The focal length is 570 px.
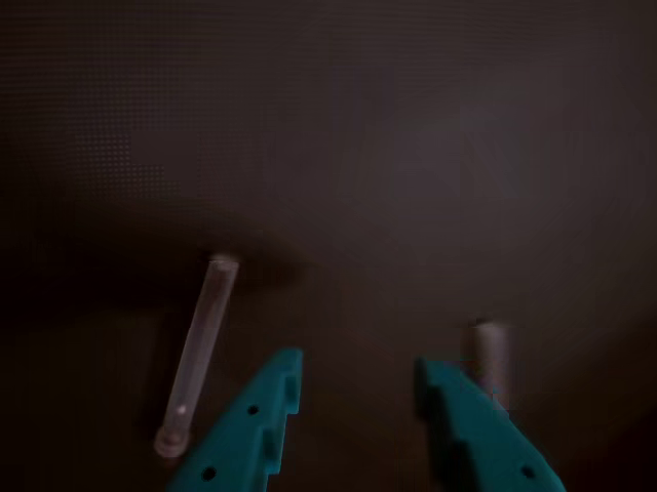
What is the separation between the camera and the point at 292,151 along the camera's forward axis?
0.536 feet

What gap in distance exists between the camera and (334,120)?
16.2 cm

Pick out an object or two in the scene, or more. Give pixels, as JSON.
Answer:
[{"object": "blurred tube", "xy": [490, 351]}]

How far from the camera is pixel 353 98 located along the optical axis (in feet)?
0.525

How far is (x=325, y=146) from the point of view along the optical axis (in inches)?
6.53
